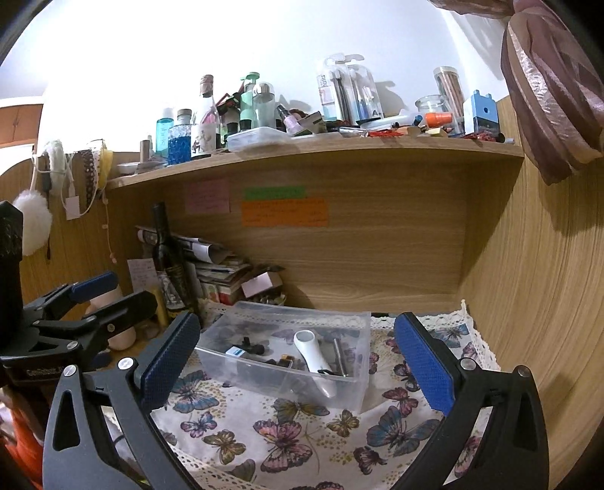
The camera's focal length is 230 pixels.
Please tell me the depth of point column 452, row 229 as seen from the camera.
About 41.7 cm.
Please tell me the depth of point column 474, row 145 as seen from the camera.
About 19.8 cm.
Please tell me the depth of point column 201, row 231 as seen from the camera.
About 58.3 cm.
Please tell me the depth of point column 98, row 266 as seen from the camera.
About 37.5 cm.
